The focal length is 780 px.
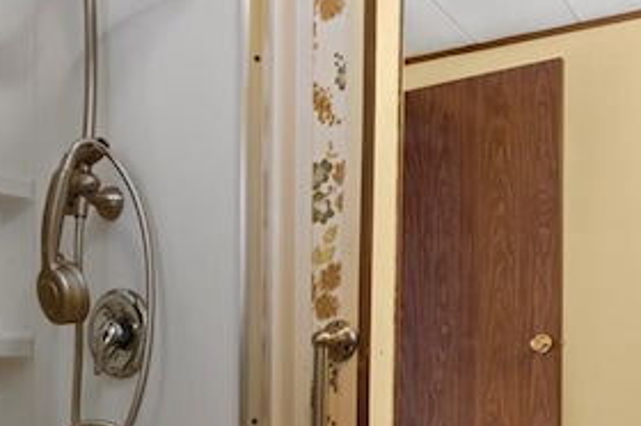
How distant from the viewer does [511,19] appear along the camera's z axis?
2.98 meters

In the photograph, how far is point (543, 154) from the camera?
2.93 meters

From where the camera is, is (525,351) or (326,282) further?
(525,351)

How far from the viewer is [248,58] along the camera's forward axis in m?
1.21

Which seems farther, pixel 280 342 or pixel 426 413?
pixel 426 413

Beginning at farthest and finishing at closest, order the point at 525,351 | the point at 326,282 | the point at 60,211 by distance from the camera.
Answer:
the point at 525,351 → the point at 60,211 → the point at 326,282

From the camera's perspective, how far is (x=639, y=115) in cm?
283

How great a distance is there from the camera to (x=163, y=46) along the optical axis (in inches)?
54.2

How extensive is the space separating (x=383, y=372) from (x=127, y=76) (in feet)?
2.31

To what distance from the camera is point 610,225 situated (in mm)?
2826

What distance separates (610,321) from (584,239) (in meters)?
0.32

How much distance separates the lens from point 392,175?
116 centimetres

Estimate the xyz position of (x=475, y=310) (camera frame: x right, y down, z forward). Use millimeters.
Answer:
(602, 380, 2970)

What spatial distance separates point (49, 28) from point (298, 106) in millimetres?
671

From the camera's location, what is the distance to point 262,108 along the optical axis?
1.20 m

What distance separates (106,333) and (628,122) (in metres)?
2.17

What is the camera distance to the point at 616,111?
287 centimetres

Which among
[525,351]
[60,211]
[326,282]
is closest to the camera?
[326,282]

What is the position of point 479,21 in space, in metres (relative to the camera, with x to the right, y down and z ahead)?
(0.60, -0.70, 3.01)

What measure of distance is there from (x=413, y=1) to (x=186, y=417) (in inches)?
78.6

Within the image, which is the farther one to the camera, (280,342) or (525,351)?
(525,351)

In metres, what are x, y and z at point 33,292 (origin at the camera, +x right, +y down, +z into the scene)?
(-0.57, 0.16, 1.57)

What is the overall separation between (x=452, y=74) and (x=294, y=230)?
2.29 metres
